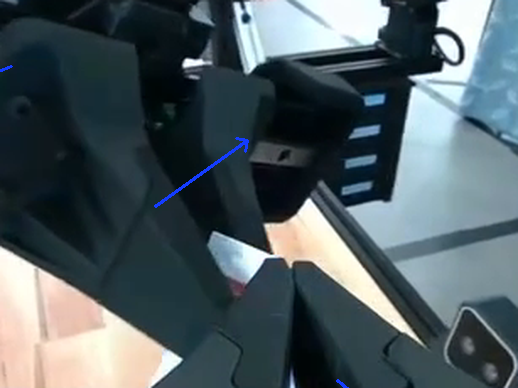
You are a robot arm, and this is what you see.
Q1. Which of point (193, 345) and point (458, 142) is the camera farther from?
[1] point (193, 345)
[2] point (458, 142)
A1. [2]

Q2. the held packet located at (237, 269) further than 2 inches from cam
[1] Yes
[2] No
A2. [1]

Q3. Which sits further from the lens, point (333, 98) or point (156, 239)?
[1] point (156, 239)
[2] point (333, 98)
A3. [2]

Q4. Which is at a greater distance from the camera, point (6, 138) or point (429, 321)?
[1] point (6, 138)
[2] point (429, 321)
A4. [2]

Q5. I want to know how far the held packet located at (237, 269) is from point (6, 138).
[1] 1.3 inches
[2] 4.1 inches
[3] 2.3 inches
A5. [3]

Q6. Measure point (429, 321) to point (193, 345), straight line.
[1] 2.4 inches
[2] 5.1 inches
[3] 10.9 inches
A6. [3]

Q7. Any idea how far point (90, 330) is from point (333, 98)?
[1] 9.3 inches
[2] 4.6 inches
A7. [1]

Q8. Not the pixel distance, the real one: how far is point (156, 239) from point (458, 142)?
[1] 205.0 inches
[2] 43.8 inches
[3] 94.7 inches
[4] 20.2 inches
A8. [3]

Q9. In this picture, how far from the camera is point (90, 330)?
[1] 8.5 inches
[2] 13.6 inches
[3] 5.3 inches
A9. [2]

